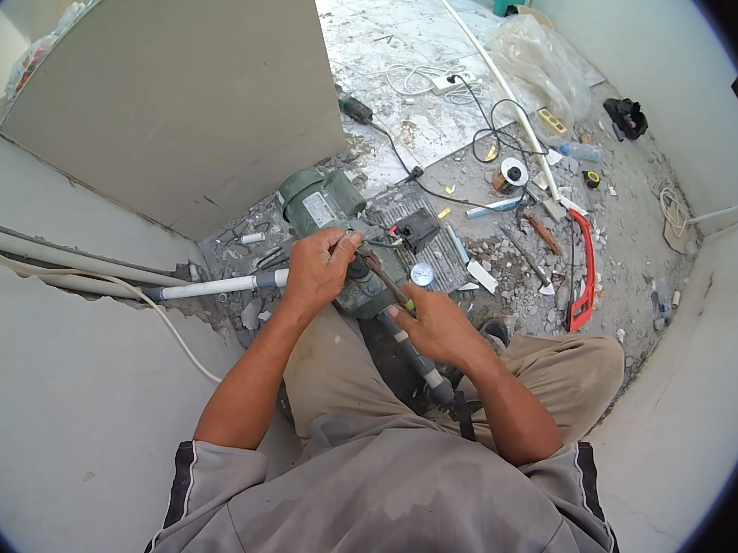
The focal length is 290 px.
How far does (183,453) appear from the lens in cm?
24.3

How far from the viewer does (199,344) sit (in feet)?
1.874

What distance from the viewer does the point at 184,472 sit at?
0.212 m

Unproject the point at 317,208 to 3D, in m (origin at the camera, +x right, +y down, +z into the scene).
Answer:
(-0.108, -0.146, 0.588)

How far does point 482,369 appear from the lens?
31.0 cm

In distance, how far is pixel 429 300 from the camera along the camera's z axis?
1.170 feet

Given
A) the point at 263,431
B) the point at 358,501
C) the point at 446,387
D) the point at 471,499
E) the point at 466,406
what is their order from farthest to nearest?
1. the point at 446,387
2. the point at 466,406
3. the point at 263,431
4. the point at 358,501
5. the point at 471,499

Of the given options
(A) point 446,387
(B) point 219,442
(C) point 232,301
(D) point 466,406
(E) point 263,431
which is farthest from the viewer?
(C) point 232,301

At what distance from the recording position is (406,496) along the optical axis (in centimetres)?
20.4

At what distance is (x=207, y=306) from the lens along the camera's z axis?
75.3 cm

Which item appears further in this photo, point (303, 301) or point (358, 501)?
point (303, 301)

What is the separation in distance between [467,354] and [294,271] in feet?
0.768

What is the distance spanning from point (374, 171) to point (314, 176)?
1.020ft

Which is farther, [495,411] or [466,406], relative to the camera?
[466,406]

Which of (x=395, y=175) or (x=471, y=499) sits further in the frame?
(x=395, y=175)

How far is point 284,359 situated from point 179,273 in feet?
1.791

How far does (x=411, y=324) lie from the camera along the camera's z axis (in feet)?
1.182

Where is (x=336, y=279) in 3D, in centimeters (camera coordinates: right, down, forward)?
(-4.0, 0.3, 34.3)

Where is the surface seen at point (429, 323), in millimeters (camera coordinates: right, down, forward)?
(74, 57, 341)

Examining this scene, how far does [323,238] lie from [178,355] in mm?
413

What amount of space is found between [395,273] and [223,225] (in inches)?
24.47

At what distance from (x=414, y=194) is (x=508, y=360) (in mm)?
501

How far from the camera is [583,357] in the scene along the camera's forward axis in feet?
1.127
